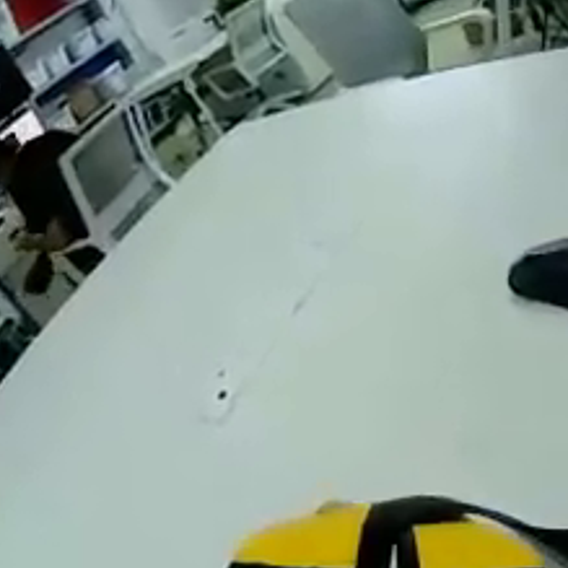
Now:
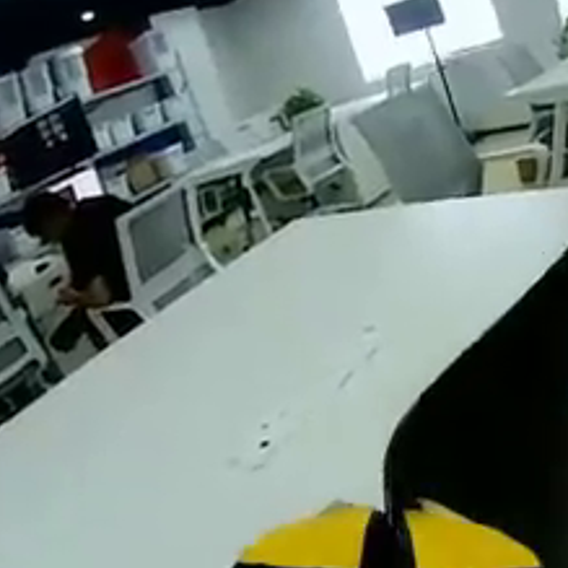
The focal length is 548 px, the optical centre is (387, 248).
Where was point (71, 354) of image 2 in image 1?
[47, 295]
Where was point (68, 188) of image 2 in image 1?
[11, 134]
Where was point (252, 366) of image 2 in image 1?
[206, 302]
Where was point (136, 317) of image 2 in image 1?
[97, 252]
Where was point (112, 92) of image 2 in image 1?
[40, 27]
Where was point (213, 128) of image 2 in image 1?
[148, 40]
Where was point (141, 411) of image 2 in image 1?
[105, 370]
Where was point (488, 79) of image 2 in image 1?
out of view
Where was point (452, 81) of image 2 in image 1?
out of view
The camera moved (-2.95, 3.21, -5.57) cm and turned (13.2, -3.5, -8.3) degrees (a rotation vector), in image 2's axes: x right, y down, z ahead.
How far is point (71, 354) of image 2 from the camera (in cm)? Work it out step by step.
In image 1: (47, 295)
Lens distortion: too large to triangulate
Depth ≈ 235.1 cm
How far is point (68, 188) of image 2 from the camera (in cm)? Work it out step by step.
In image 1: (11, 134)
Lens distortion: too large to triangulate
Depth ≈ 269.6 cm
